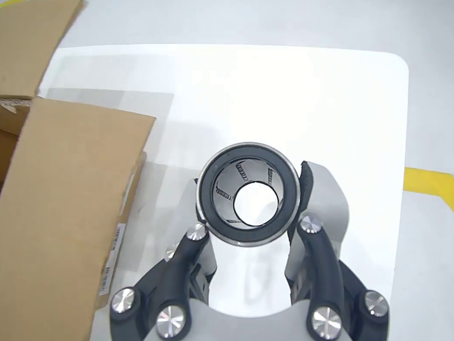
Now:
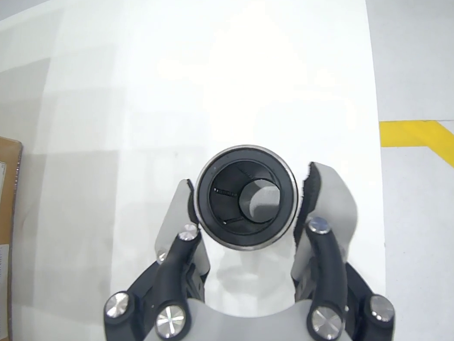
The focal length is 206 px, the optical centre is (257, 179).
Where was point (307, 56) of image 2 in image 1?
[365, 141]
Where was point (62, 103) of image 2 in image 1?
[187, 132]
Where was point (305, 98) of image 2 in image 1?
[360, 169]
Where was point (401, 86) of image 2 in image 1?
[425, 138]
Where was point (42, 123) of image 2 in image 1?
[168, 143]
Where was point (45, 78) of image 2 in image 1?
[173, 110]
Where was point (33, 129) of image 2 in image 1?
[160, 145]
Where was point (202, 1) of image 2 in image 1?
[300, 87]
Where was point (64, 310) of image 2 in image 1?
hidden
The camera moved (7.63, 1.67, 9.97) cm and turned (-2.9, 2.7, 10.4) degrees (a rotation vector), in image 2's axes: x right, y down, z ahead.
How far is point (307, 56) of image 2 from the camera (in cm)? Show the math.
In image 1: (365, 141)
Lens distortion: small
Corrected for the turn = (365, 141) rotated by (2.9, -2.7, -10.4) degrees = (345, 113)
Shift in y = 113 - 56 = 57 px
Pixels from centre = 113 - 179 = -66 px
Depth = (focal length · move down - pixels from centre · move ahead) / shift = (206 · 1.67 - (-66) · 9.97) / 57 = (344.02 - (-658.02)) / 57 = 1002.04 / 57 = 17.6 cm
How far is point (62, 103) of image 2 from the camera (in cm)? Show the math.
In image 1: (187, 132)
Lens distortion: too large to triangulate
Depth ≈ 21.5 cm
